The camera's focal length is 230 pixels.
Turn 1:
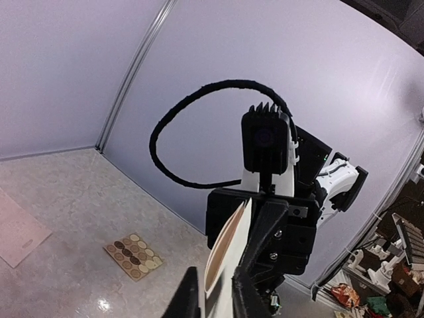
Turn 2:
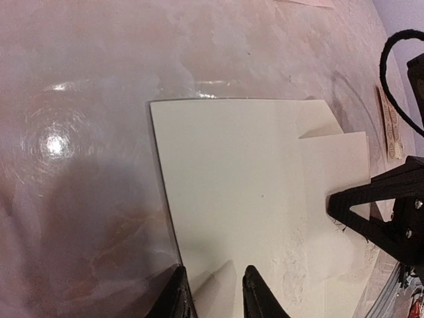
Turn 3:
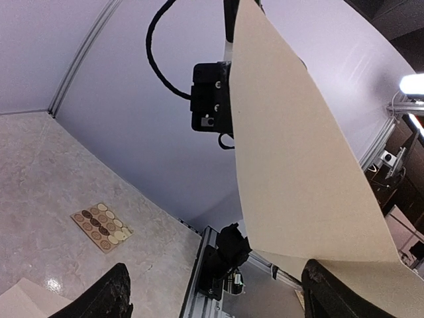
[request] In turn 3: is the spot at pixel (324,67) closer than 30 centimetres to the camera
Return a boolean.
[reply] false
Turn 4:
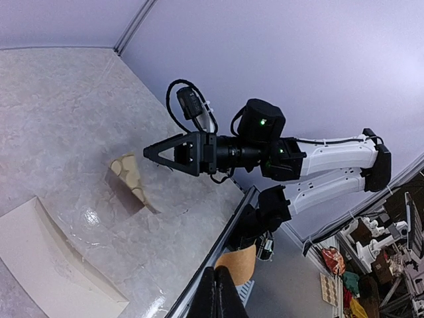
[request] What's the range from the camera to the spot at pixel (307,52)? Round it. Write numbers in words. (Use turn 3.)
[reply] sixty-four centimetres
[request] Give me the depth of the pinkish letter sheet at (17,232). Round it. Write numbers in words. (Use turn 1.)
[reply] thirty-five centimetres
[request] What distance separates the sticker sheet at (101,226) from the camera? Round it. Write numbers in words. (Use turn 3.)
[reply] forty-seven centimetres
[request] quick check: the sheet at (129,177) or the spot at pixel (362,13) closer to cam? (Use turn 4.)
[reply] the sheet at (129,177)
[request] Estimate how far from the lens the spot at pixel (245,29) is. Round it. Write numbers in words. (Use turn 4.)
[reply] sixty-four centimetres
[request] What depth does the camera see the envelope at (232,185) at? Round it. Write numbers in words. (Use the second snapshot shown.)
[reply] eleven centimetres
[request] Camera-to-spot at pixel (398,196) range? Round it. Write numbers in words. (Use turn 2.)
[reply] eleven centimetres
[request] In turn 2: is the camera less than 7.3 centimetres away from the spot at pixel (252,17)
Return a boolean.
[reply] false
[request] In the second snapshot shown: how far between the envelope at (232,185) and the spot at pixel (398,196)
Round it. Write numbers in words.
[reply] eleven centimetres
